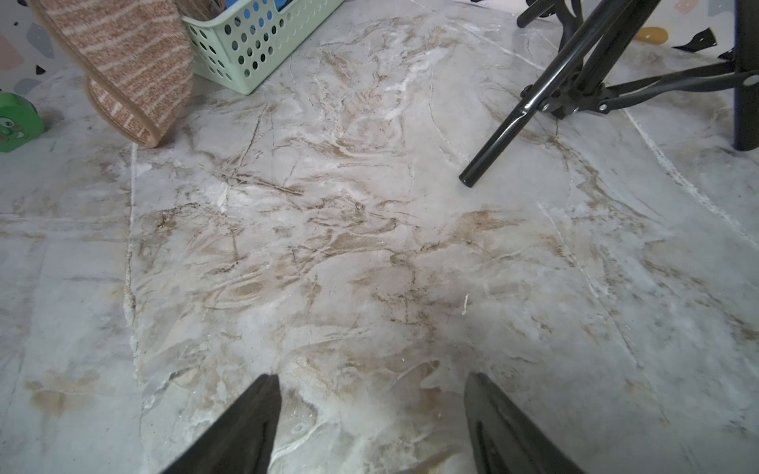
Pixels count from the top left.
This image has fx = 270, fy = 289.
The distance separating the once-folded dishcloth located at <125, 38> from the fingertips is three hundred forty-four millimetres.
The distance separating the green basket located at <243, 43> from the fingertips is three hundred forty-five millimetres.
